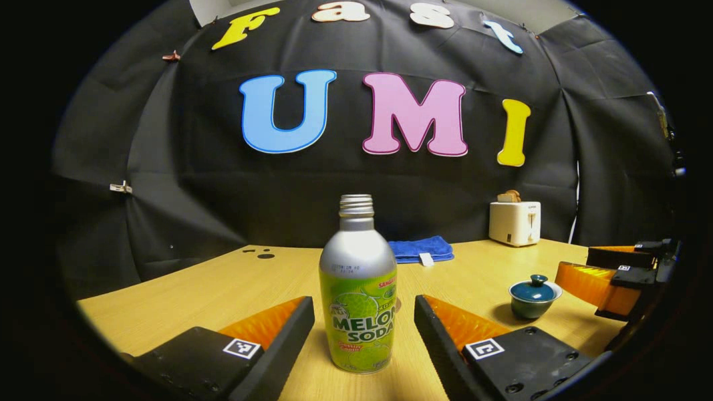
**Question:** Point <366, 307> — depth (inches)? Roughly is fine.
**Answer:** Approximately 5 inches.

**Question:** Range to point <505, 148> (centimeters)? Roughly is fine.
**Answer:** Approximately 63 centimeters.

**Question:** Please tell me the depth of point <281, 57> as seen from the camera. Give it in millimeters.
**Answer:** Approximately 536 millimeters.

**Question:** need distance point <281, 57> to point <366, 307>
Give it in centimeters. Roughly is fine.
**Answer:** Approximately 80 centimeters.

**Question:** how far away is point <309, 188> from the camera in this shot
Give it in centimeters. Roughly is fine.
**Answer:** Approximately 63 centimeters.

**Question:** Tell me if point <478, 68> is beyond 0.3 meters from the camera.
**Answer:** Yes.

